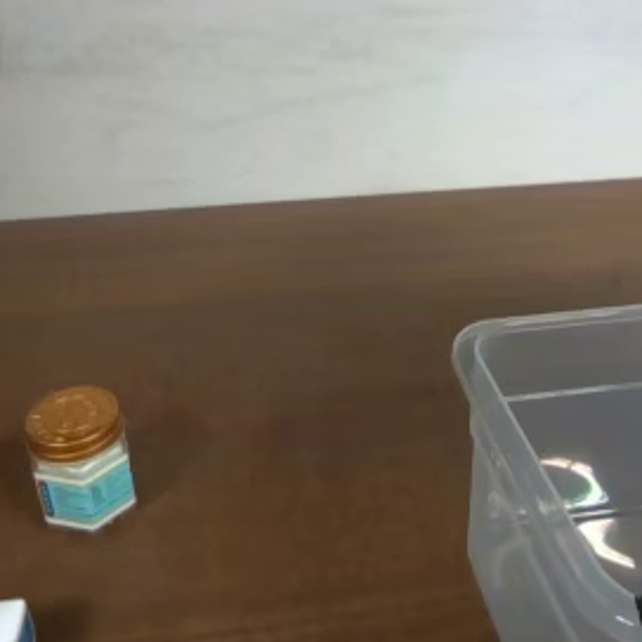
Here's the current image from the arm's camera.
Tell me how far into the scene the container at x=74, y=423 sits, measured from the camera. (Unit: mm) 308mm
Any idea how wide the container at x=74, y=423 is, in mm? 37mm
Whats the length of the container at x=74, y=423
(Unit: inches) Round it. 2in
